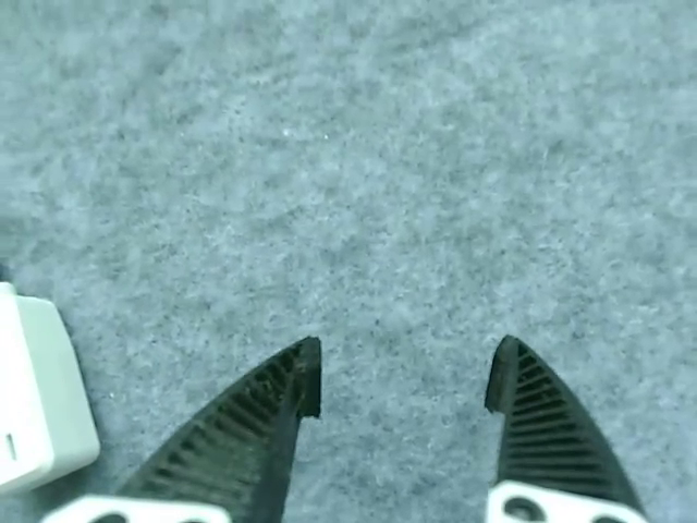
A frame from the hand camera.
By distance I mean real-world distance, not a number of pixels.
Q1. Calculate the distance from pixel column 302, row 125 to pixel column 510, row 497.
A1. It comes to 4.4 inches.

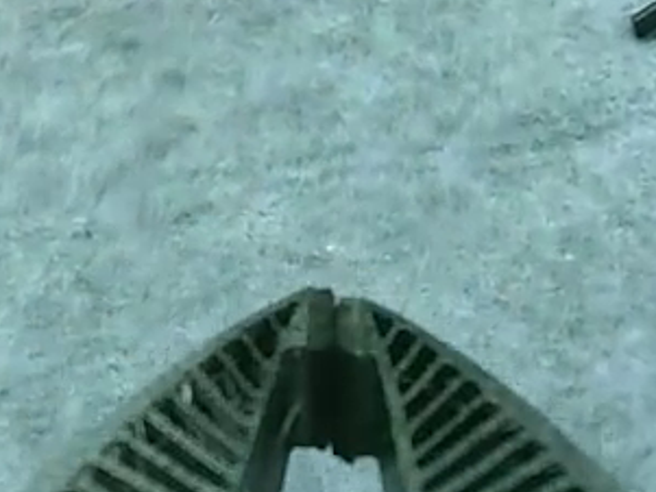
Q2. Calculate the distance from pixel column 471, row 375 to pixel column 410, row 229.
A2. It comes to 3.6 inches.

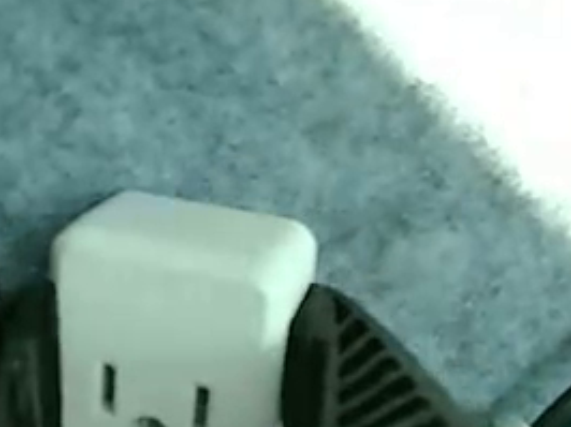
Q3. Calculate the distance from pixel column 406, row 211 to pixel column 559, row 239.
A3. It comes to 1.1 inches.

